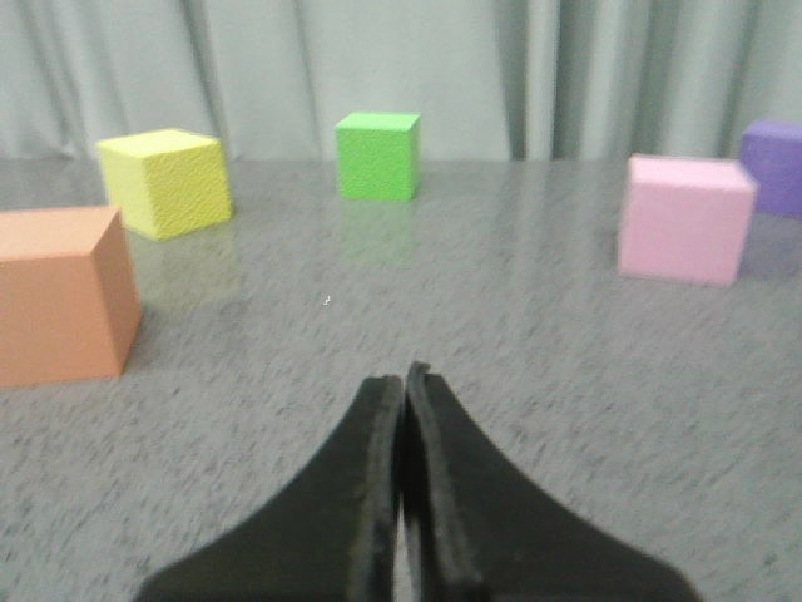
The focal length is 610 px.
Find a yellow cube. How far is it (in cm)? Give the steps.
Position in the image: (164, 183)
Edges: (107, 194), (228, 173)
Size in the image = sqrt((228 - 107)^2 + (194 - 173)^2) = 123 px
Real size ≈ 8.7 cm
Distance = focal length * real size / size in the image = 610 * 8.7 / 123 = 43.1 cm
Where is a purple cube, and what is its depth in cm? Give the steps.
Position in the image: (775, 164)
Edges: (770, 121), (770, 212)
Size in the image = 212 - 121 = 91 px
Real size ≈ 7.6 cm
Distance = focal length * real size / size in the image = 610 * 7.6 / 91 = 50.9 cm
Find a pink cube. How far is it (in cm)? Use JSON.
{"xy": [686, 217], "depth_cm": 35.2}
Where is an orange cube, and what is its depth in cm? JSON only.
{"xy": [60, 292], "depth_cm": 25.6}
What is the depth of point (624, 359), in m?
0.290
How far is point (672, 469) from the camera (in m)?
0.224
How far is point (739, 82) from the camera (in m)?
0.643
